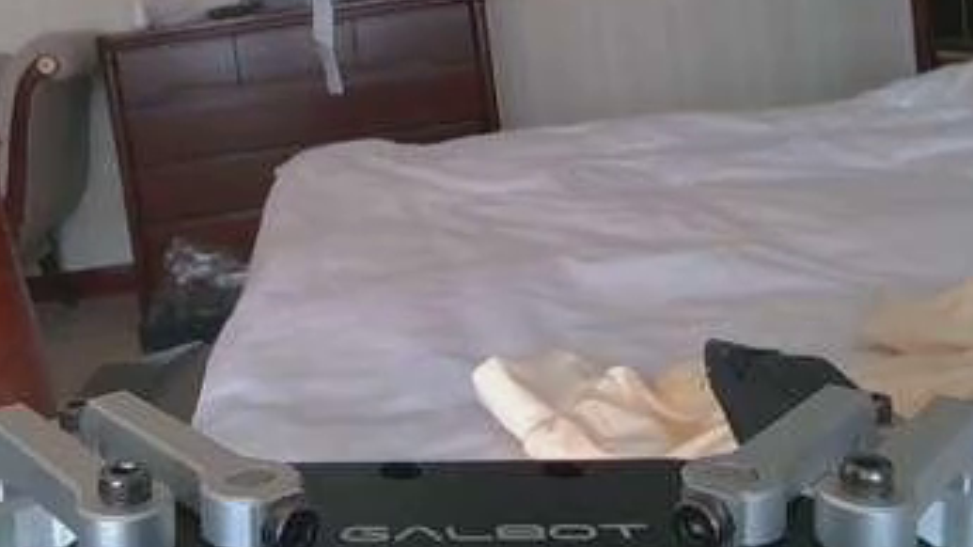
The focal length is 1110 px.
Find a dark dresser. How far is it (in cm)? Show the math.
Location: (215, 102)
Opposite edges: (120, 166), (497, 111)
Span in pixels = √((497 − 120)² + (166 − 111)²) = 381 px
True span ≈ 115.3 cm
Depth = focal length × true span ÷ span in pixels = 1110 × 115.3 ÷ 381 = 335.9 cm
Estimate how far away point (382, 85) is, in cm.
337.3
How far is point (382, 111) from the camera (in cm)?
338.1
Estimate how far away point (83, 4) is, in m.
3.780
